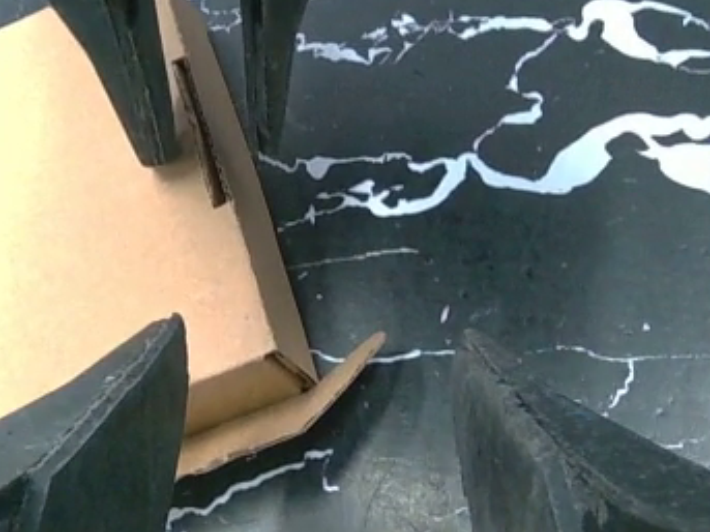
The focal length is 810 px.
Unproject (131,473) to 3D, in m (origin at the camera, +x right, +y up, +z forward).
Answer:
(-0.030, -0.028, 0.109)

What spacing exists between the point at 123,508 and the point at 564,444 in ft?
0.183

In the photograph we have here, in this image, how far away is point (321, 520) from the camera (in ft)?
0.615

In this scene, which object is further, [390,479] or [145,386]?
[390,479]

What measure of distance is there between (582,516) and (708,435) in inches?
4.63

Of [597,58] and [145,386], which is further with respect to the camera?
[597,58]

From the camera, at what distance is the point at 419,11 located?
0.244 metres

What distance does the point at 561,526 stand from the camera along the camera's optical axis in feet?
0.260

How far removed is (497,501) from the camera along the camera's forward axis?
0.358ft

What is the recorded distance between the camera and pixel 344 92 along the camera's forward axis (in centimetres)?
23.7

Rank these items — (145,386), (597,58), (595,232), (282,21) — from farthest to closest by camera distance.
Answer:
(597,58), (595,232), (282,21), (145,386)

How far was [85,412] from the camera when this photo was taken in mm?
100

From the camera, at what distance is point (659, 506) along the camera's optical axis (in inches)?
2.83

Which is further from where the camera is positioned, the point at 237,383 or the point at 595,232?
the point at 595,232

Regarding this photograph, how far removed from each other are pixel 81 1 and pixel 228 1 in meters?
0.120

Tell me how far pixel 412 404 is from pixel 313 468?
28mm

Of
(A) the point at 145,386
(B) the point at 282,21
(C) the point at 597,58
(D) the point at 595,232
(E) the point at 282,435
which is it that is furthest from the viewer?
(C) the point at 597,58

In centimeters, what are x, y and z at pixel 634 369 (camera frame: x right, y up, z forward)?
(6.3, -2.3, 18.7)

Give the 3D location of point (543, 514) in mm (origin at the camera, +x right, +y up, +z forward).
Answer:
(20, -26, 86)

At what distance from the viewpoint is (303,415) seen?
18.4 centimetres

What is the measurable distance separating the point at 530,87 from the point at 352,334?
0.084 meters

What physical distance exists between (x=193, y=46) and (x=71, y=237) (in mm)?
65

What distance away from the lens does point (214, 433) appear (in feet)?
0.614
